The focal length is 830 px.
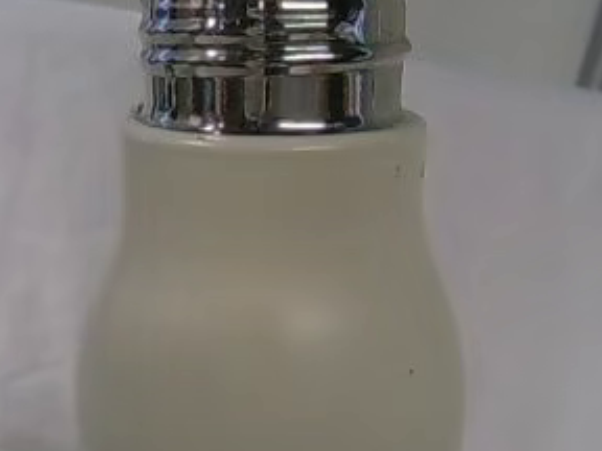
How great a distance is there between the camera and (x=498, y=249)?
0.50 m

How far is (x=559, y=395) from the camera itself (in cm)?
49.9

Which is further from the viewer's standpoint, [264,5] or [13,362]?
[13,362]

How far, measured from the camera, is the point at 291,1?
0.11m

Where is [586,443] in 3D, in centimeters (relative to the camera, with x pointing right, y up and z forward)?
(17.2, -13.2, 49.8)

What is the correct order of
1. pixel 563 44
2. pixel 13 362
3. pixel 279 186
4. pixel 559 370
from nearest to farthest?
pixel 279 186, pixel 559 370, pixel 13 362, pixel 563 44

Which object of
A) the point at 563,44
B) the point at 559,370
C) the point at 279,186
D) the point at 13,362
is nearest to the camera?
the point at 279,186

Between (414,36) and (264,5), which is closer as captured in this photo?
(264,5)

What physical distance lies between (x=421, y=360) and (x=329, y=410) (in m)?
0.02

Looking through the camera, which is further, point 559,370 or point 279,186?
point 559,370

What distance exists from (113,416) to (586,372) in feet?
1.40

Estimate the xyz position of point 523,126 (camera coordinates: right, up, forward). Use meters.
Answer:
(0.127, 0.055, 0.493)

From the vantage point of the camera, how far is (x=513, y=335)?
50.2cm

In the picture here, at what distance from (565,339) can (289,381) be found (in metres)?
0.42

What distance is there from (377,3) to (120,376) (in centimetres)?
6.4

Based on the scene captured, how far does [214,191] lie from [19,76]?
503 millimetres

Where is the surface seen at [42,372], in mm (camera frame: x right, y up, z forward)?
(-189, -108, 583)

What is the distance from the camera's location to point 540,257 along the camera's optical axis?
0.49 metres

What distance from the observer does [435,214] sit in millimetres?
507

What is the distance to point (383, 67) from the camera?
0.12m

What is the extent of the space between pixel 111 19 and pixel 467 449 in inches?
14.21

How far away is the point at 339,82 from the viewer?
11.5 centimetres

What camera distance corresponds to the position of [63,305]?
574mm
